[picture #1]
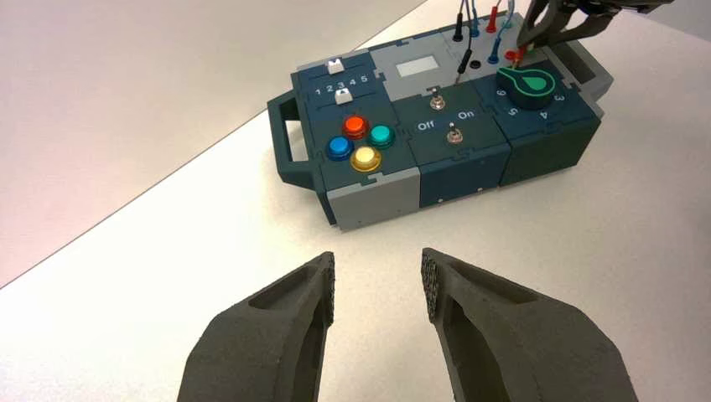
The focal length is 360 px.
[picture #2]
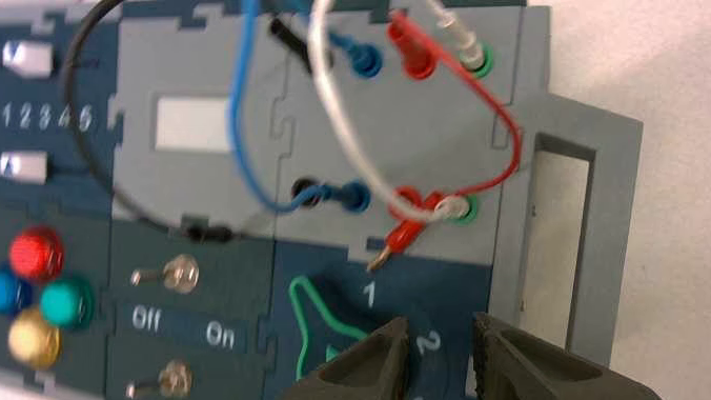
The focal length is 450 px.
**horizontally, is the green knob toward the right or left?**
left

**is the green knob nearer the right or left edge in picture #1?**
right

